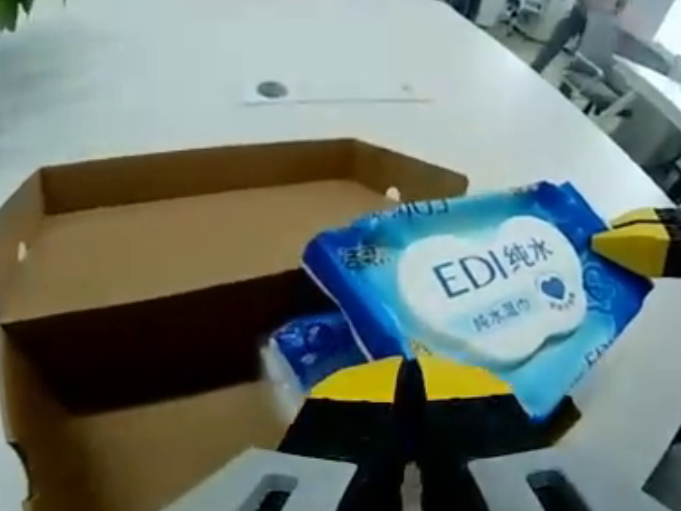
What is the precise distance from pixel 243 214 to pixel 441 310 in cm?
17.8

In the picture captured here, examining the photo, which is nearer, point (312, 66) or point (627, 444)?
point (627, 444)

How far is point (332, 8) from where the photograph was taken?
2.324 feet

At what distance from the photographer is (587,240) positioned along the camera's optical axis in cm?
19.0

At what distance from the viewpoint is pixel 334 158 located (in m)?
0.355

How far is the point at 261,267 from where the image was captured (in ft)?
0.679

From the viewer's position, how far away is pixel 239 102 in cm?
43.1

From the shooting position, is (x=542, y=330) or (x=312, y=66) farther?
(x=312, y=66)

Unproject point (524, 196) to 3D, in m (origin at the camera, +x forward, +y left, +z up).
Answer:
(0.202, -0.106, 0.032)

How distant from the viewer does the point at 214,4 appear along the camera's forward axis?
60.2 cm

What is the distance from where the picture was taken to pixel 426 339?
0.147 metres

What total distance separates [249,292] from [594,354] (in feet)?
0.593

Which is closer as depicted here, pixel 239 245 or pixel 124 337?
pixel 124 337

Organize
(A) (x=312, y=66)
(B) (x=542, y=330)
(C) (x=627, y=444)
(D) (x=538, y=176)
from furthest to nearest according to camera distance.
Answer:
(A) (x=312, y=66) → (D) (x=538, y=176) → (C) (x=627, y=444) → (B) (x=542, y=330)

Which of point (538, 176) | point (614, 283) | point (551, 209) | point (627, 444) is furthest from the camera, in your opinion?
point (538, 176)

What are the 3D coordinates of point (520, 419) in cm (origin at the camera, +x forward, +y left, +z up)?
(7.2, -3.7, -3.8)

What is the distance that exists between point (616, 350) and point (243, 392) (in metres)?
0.357

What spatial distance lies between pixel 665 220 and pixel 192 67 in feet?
1.800

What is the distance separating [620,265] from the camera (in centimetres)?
18.3

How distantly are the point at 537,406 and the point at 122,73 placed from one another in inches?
22.01

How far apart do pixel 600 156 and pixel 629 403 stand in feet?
1.625

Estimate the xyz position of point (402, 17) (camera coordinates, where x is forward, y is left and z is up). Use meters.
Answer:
(0.778, -0.133, 0.565)

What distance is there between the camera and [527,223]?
19.3 cm
